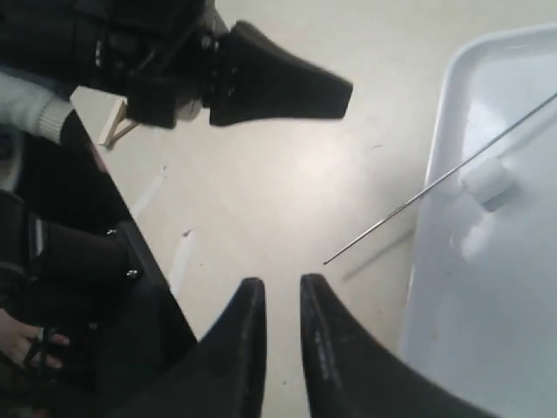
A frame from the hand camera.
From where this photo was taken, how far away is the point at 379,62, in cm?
roughly 37.7 cm
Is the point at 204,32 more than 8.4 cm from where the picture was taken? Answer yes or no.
yes
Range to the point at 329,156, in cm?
roughly 37.2 cm
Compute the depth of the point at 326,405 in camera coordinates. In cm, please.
roughly 7.4 cm
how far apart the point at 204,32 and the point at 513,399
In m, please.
roughly 0.244 m
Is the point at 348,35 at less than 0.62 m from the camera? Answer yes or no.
yes
